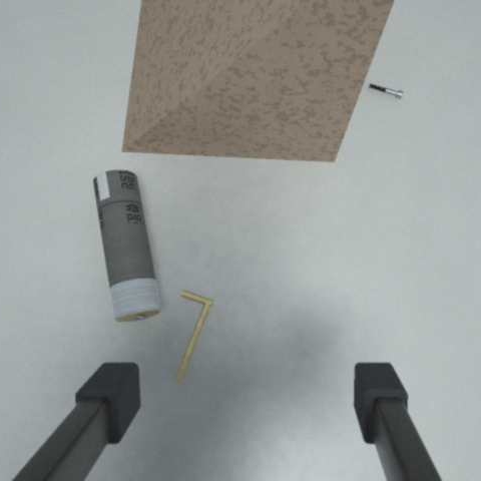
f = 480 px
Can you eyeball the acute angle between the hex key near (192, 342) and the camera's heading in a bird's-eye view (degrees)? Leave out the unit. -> 25
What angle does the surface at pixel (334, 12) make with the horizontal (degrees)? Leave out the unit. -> 90
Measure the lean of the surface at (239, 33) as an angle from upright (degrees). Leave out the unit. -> 38
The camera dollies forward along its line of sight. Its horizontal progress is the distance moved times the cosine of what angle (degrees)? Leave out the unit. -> 73
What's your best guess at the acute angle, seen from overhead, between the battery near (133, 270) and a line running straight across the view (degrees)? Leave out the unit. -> 77
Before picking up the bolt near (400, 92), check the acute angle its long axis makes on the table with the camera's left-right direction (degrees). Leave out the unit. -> 19
